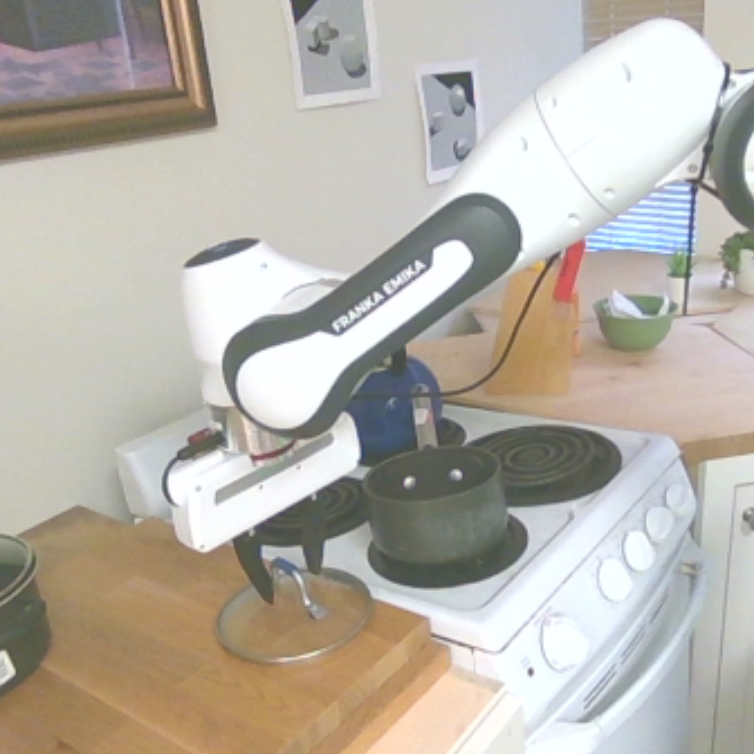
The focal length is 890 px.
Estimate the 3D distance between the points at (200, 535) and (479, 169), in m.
0.404
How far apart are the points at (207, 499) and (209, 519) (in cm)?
2.0
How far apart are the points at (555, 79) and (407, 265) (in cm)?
16.5
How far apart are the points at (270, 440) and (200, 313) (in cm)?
12.8
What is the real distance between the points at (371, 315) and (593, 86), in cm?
21.5
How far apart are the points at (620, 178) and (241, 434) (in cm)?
39.2
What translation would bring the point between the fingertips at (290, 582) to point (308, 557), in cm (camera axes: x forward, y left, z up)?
1.5, -1.6, 2.3
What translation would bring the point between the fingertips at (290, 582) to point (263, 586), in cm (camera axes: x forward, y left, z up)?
-4.0, 1.9, 0.2
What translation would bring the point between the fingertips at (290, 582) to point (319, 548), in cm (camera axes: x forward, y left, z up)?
0.2, -3.0, 3.4
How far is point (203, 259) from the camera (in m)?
0.741
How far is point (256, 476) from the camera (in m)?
0.827
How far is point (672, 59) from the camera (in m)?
0.574
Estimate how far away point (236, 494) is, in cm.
81.2
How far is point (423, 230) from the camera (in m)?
0.617
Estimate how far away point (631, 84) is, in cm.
58.1
